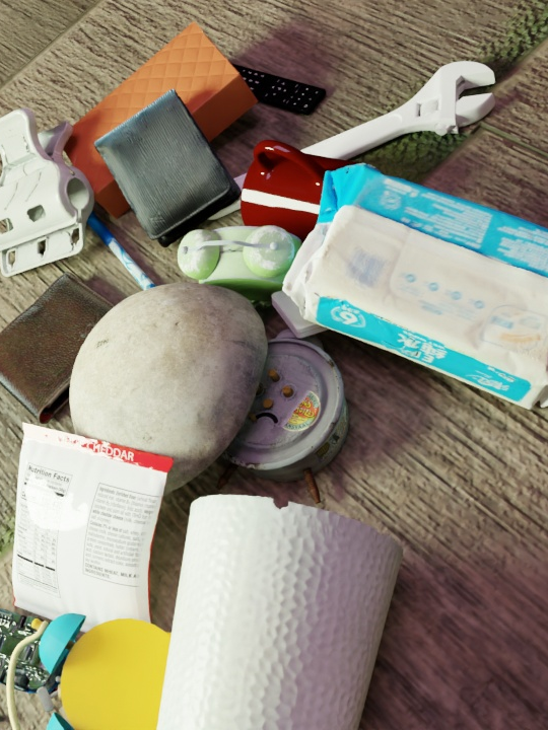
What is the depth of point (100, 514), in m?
0.648
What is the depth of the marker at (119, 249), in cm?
86.0
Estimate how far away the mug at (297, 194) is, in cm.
74.5
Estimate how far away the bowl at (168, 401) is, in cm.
69.2
